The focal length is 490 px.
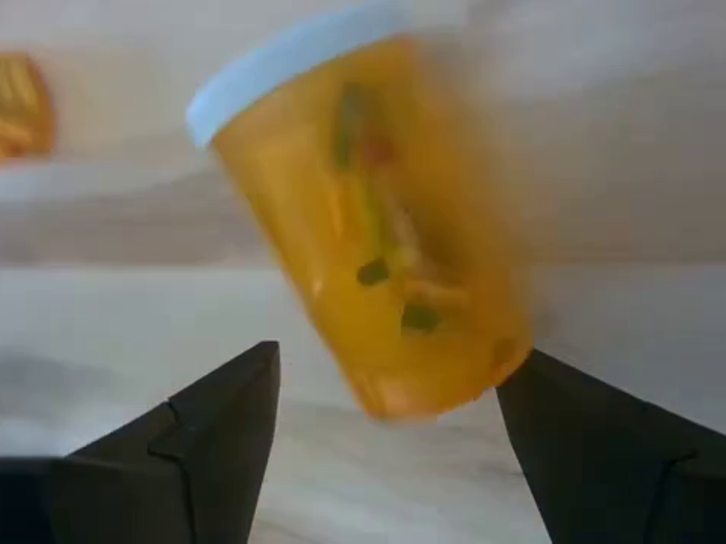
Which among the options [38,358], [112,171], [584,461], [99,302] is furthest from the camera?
[38,358]

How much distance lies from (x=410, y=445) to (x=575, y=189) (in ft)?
0.262

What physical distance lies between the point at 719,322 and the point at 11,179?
23.3 cm

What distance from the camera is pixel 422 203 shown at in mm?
99

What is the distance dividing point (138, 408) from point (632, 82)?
0.196 metres

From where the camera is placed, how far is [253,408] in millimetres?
83

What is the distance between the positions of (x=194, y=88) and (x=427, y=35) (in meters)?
0.068

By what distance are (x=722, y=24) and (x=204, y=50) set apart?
113 millimetres

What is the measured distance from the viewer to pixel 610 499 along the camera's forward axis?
0.069m

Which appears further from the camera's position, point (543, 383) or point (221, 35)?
point (221, 35)

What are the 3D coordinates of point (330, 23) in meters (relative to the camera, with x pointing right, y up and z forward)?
(-0.008, 0.056, 0.111)

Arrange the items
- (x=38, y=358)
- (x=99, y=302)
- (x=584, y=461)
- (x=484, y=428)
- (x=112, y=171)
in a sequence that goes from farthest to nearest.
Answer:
(x=38, y=358), (x=99, y=302), (x=112, y=171), (x=484, y=428), (x=584, y=461)

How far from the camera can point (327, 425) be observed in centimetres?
14.8

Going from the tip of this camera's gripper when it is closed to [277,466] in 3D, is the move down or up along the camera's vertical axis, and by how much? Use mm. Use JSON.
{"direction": "down", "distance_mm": 46}

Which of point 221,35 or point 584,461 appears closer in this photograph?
point 584,461

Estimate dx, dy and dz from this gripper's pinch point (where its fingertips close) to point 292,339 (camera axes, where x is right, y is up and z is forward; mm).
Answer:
(-27, 0, 35)

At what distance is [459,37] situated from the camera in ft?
0.330

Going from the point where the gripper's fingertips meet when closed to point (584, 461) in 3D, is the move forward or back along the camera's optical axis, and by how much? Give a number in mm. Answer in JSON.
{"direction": "back", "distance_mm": 35}

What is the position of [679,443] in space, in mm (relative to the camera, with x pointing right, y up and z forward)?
(40, -22, 63)

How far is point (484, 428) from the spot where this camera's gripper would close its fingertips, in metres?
0.035

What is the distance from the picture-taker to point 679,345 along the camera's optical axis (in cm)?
9.9

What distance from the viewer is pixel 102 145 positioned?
0.521 feet

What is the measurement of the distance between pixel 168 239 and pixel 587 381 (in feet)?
0.420

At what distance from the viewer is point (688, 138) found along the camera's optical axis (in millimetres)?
89

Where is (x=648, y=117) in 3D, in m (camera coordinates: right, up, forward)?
(0.051, 0.028, 0.090)

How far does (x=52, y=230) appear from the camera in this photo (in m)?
0.187

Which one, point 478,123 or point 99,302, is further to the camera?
point 99,302
